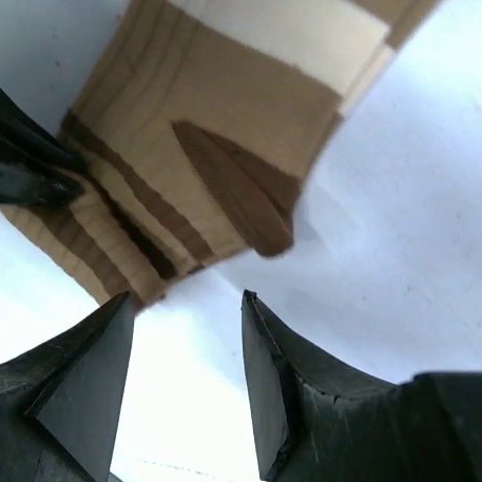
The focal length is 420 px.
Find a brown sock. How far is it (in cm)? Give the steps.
Position in the image: (205, 115)
Opposite edges: (106, 50), (307, 175)
Apparent size = √((307 - 106)² + (175 - 50)²) = 237 px
Actual size ≈ 8.6 cm
Depth = focal length × actual size / apparent size = 420 × 8.6 / 237 = 15.2 cm
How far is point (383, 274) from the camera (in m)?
0.165
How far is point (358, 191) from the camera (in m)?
0.151
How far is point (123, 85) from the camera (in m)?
0.153
